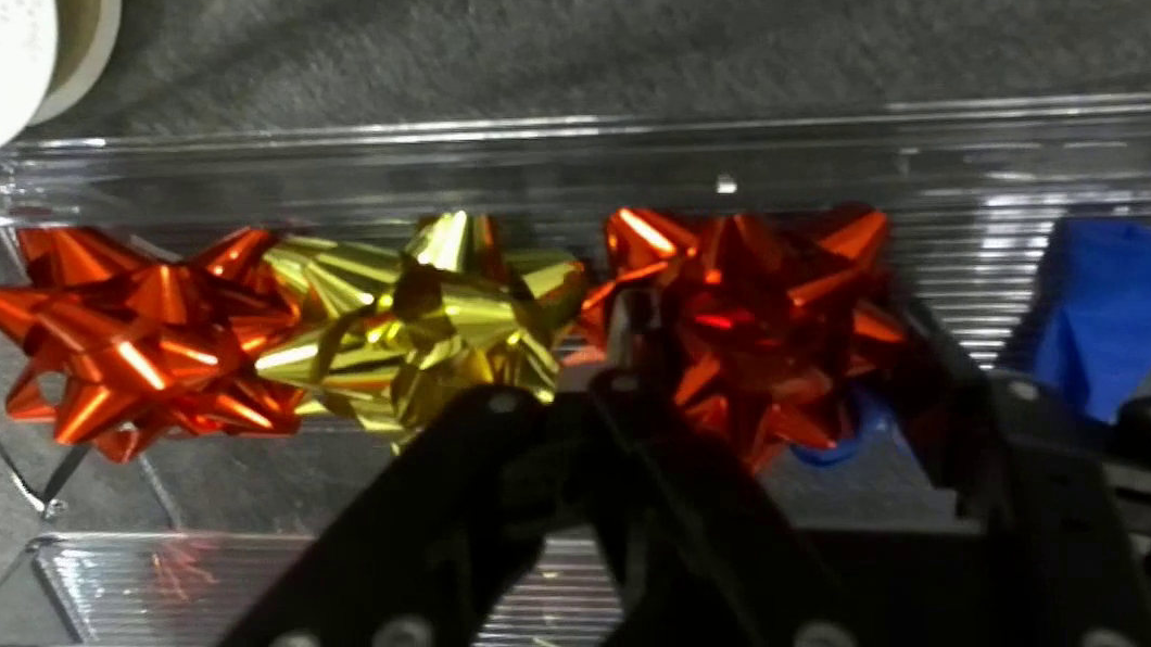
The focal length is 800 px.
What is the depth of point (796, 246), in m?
0.153
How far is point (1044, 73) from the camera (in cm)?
15.0
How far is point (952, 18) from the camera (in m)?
0.146
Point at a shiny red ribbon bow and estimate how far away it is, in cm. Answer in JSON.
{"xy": [148, 328], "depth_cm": 15.9}
